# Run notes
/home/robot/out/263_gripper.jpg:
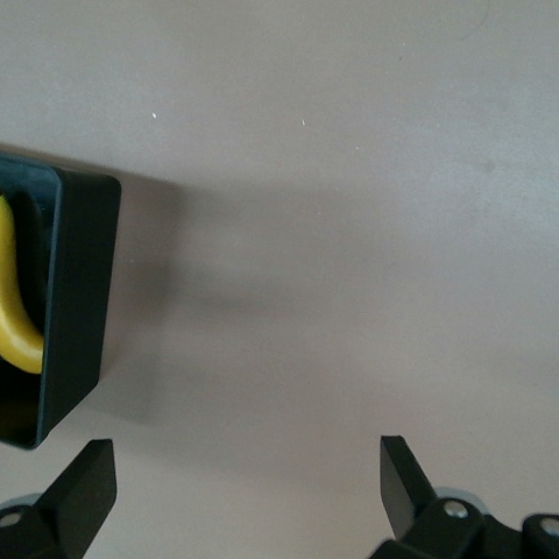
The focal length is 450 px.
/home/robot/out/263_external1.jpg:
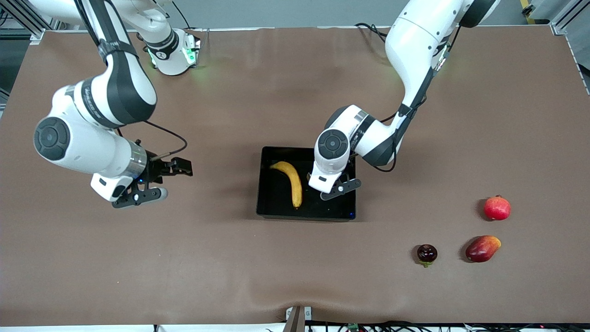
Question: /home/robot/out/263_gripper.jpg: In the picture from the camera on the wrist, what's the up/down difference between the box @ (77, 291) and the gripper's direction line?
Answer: Go 2.5 centimetres up.

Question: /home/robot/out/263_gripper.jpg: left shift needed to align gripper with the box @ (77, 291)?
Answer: Yes

